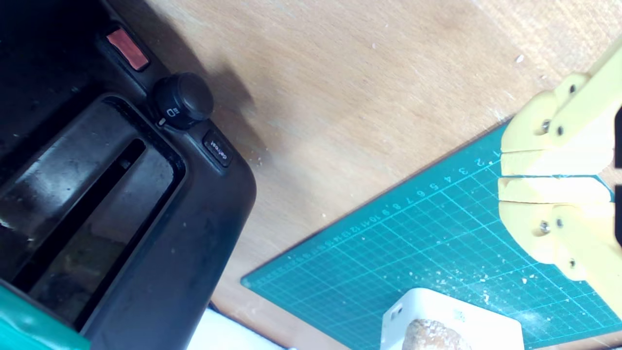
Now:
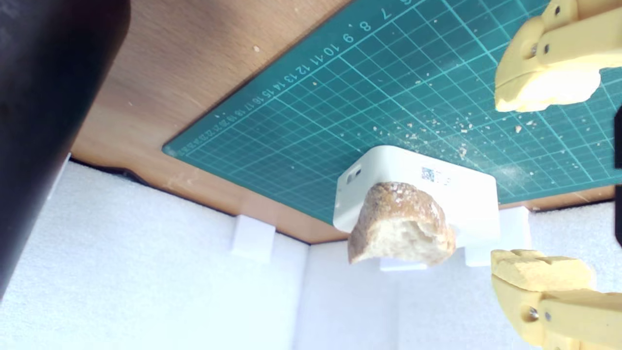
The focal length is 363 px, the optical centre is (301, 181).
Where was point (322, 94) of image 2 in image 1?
[369, 246]
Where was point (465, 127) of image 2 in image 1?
[483, 277]
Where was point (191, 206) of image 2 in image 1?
[251, 335]
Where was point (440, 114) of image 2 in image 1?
[460, 266]
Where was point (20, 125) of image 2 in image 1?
[205, 264]
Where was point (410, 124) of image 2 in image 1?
[438, 272]
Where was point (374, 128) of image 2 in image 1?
[410, 273]
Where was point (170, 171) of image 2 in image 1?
[241, 300]
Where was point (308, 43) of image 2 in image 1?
[359, 214]
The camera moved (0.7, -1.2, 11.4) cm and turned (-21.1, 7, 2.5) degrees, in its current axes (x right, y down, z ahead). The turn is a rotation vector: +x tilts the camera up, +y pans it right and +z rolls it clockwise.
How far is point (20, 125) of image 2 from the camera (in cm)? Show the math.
In image 1: (205, 264)
Lens distortion: small
With the camera's turn undone = (205, 264) rotated by (21.1, -7, -2.5) degrees = (158, 134)
Disparity in x = 158 - 20 = 138 px
Pixels from centre = 158 - 301 = -143 px
Depth = (focal length * move right - pixels from centre * move ahead) / disparity = (363 * 0.7 - (-143) * 11.4) / 138 = (254.1 - (-1630.2)) / 138 = 1884.3 / 138 = 13.7 cm
